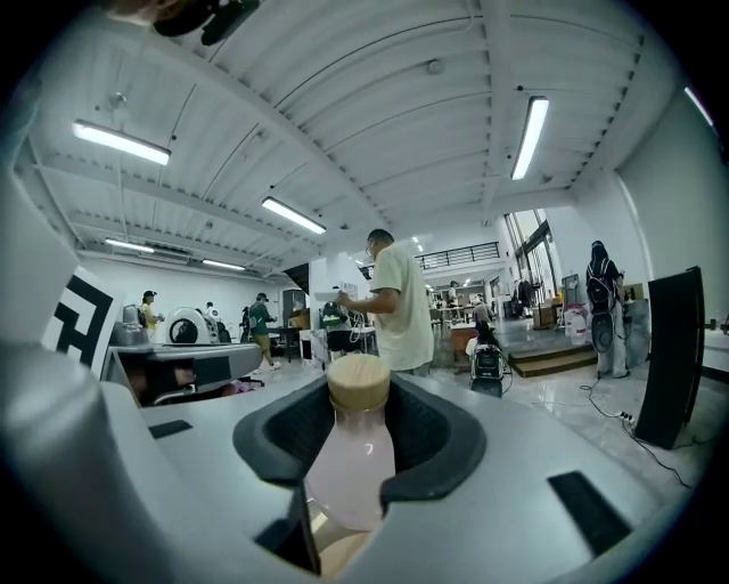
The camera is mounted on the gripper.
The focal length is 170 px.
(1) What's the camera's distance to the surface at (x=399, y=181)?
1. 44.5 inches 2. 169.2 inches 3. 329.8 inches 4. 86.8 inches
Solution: 4
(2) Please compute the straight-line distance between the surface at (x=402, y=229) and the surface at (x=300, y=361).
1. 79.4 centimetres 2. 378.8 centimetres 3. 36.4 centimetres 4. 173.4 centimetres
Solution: 2
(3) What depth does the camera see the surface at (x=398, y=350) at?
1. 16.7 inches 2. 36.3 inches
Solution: 2
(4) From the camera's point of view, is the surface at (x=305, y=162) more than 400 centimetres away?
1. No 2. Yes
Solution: 1
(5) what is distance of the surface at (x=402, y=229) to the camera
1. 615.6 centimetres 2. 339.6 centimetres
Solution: 2
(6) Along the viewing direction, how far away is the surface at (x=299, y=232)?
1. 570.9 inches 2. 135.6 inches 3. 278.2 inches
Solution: 2
